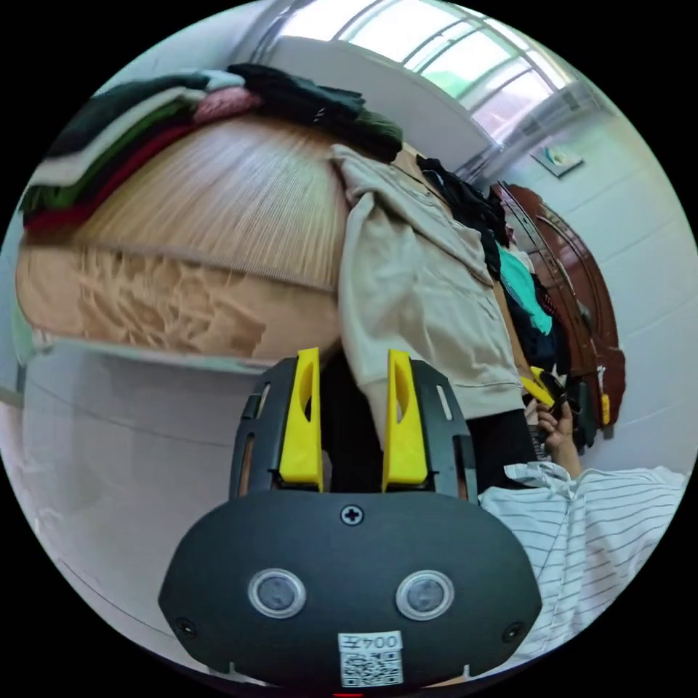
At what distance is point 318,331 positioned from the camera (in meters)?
0.643

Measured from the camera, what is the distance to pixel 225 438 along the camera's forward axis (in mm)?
1278

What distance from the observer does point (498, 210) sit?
209.2 centimetres

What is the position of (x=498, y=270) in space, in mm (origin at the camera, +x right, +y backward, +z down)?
(1435, -1595, -847)

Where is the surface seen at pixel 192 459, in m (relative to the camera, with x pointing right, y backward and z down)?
(-1.154, -1.101, 0.745)

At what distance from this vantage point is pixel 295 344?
661mm

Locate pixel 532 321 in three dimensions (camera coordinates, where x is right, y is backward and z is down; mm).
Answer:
(1886, -1618, -373)

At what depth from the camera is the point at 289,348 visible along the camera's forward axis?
0.674 m

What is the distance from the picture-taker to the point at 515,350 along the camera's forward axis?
1.388m

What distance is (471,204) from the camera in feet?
5.479

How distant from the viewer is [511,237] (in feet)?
8.821

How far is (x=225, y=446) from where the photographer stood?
1.259m
